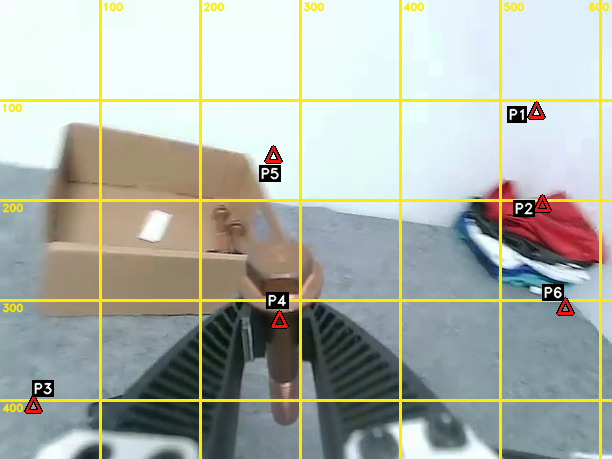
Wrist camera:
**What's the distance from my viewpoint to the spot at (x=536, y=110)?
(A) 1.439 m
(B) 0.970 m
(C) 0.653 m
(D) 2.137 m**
C

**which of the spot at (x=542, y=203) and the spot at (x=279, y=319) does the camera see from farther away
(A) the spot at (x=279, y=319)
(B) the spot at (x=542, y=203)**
B

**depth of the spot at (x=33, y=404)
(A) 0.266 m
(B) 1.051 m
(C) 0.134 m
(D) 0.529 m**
A

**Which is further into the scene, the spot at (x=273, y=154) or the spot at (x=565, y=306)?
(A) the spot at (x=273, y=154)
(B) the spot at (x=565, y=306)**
B

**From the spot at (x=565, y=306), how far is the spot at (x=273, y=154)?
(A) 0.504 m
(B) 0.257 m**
A

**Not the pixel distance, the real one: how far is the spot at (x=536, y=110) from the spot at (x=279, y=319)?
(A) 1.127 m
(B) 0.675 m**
B

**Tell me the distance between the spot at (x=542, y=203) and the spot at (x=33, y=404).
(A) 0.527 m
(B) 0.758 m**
B

